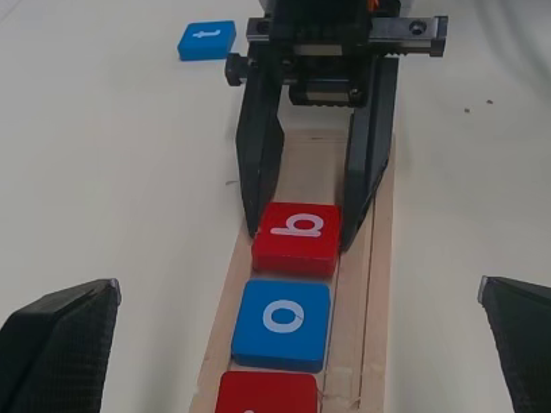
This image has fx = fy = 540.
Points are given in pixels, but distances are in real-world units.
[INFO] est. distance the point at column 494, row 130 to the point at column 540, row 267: 8.0cm.
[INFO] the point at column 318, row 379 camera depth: 16.5cm.
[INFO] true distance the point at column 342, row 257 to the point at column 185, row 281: 6.2cm.
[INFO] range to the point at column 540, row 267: 19.3cm.
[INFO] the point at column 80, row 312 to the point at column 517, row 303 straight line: 7.4cm.
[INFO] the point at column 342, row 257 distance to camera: 19.9cm.
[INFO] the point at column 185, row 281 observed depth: 20.8cm.
